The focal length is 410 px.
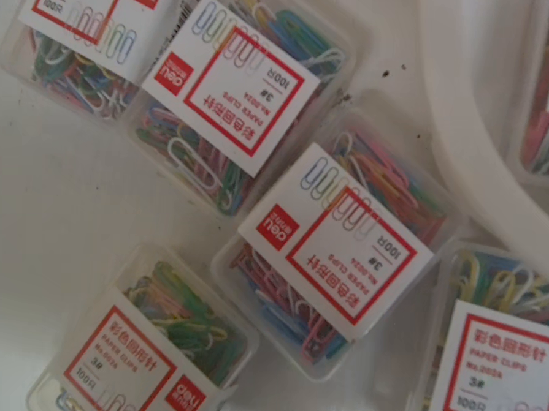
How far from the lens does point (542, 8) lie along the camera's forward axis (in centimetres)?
12.2

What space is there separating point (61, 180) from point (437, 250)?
0.469 feet

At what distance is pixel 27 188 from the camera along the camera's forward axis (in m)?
0.170

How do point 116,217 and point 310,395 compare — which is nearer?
point 310,395

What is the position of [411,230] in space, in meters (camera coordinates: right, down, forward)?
(0.042, 0.007, 0.121)

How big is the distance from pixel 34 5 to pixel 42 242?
0.081 m

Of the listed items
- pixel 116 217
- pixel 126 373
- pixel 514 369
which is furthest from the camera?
pixel 116 217

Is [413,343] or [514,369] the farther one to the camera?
[413,343]

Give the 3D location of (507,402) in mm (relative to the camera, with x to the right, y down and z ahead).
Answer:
(66, 53, 110)

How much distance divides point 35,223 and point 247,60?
0.348 feet

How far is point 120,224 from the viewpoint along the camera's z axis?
162mm

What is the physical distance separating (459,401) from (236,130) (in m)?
0.101

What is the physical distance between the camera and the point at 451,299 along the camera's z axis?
0.122 meters

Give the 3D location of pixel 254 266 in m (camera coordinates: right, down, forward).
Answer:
(-0.006, 0.019, 0.131)

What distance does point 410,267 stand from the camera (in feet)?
0.388

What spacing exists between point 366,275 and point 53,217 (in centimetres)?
12.5

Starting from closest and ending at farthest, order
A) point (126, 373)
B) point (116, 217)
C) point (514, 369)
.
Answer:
1. point (514, 369)
2. point (126, 373)
3. point (116, 217)

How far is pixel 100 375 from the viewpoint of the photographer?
132 millimetres

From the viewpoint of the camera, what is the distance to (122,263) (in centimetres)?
16.0

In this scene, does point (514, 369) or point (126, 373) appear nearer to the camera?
point (514, 369)

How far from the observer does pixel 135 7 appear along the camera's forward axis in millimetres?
140

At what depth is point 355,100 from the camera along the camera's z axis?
150 millimetres

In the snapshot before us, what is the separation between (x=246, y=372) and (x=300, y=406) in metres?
0.022
